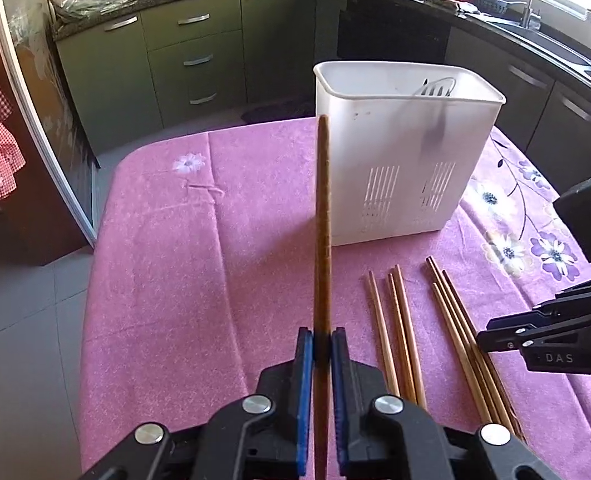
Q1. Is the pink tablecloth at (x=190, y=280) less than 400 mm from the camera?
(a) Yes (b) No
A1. a

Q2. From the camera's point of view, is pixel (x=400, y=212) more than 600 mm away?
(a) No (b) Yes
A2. a

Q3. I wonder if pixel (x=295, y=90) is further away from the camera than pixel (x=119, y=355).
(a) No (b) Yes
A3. b

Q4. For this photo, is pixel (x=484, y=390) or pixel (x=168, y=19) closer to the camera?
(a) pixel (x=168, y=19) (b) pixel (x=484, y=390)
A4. b

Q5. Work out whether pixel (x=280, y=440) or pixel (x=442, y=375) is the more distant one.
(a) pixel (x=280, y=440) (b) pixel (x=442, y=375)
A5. b

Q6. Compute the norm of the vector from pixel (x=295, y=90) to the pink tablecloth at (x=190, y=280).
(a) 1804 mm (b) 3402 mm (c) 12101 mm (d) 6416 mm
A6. a

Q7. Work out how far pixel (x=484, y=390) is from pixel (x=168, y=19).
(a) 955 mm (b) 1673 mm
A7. b

